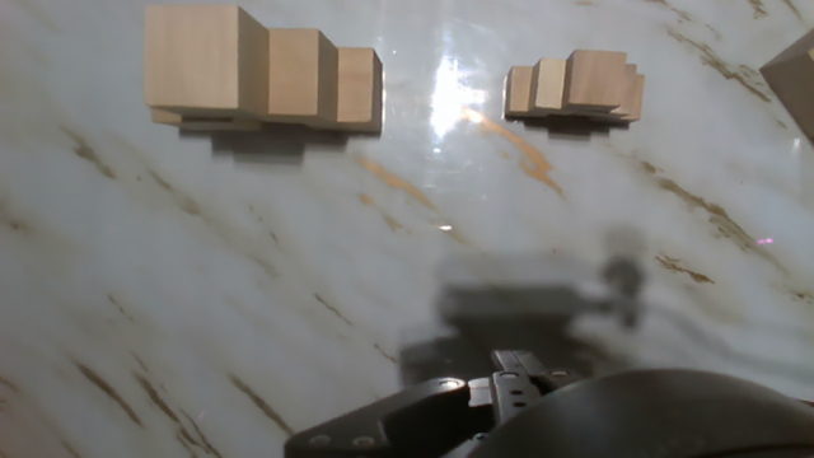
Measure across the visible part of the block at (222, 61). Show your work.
Real size ≈ 6.3 cm
Edges: (145, 61), (267, 61)
Apparent size = 267 − 145 = 122 px
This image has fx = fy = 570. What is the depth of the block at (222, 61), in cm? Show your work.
Distance from the camera = focal length × real size / apparent size = 570 × 6.3 / 122 = 29.4 cm
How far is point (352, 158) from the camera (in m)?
0.430
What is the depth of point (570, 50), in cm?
41.4
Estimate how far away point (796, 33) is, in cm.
40.4
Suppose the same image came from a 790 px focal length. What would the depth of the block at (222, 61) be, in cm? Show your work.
Distance from the camera = focal length × real size / apparent size = 790 × 6.3 / 122 = 40.8 cm
